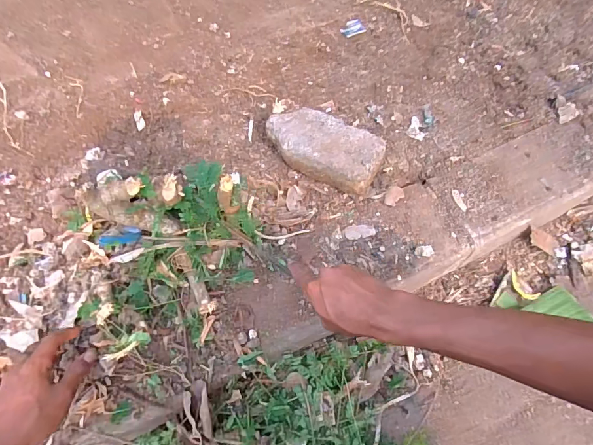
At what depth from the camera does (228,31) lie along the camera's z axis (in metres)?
0.918

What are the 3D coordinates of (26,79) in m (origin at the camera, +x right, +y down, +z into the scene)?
(-0.565, -0.299, 0.815)

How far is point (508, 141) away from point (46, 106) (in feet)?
3.019

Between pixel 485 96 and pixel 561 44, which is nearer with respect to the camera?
pixel 485 96

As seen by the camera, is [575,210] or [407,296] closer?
[407,296]

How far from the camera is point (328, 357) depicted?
0.608m

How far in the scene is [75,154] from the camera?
0.714 meters

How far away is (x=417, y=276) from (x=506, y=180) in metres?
0.266

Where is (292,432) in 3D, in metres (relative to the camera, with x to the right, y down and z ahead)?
(-0.006, 0.290, 0.538)

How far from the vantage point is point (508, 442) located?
0.585m

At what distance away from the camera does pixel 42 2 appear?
92.8cm

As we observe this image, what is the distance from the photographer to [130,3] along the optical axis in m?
0.943

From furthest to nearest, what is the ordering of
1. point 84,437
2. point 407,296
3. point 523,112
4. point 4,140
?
point 523,112 → point 4,140 → point 84,437 → point 407,296

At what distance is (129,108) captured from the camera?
780mm

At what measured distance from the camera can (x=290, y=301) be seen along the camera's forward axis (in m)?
0.577

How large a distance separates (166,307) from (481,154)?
0.609 metres

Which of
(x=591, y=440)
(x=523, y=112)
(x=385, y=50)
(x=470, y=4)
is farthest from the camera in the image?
(x=470, y=4)

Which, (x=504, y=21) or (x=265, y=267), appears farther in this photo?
(x=504, y=21)

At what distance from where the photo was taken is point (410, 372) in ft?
2.055

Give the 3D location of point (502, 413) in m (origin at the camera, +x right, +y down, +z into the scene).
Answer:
(0.320, 0.298, 0.605)

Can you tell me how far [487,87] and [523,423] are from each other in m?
0.653

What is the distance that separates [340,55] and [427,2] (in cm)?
31.7

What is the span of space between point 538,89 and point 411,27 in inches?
12.93
